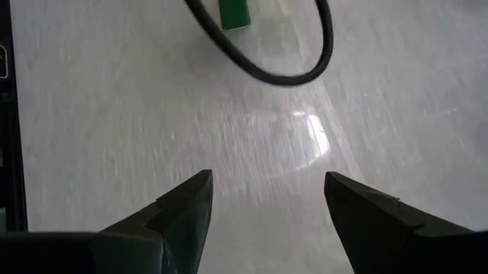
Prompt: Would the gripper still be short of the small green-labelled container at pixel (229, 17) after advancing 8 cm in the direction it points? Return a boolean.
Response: True

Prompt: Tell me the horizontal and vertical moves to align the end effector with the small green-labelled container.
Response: 2.9 cm left / 8.5 cm up

